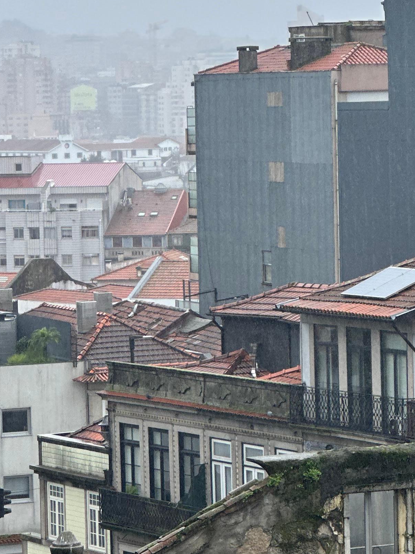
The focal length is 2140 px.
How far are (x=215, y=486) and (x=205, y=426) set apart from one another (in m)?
1.79

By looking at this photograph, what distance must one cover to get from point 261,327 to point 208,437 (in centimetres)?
557

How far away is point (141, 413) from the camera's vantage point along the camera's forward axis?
64.3 metres

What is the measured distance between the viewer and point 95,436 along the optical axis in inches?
2739

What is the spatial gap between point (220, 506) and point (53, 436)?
47009mm

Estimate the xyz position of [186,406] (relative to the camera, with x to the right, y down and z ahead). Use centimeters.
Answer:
(-61, 377, 6228)

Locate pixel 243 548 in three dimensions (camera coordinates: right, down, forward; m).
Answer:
(0.38, 2.90, 22.78)

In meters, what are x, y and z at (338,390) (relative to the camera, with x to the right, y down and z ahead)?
(3.50, 3.04, 57.02)

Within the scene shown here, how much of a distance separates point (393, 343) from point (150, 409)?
11506 millimetres

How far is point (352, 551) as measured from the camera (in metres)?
23.2

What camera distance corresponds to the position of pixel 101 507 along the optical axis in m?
64.7

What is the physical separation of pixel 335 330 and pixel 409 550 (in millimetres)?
33953

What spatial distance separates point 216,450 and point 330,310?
7141mm

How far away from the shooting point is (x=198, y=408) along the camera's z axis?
61.8 meters

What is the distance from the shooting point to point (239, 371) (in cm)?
6410

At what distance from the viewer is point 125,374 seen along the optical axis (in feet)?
213

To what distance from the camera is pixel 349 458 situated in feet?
75.1

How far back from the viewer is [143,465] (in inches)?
2534
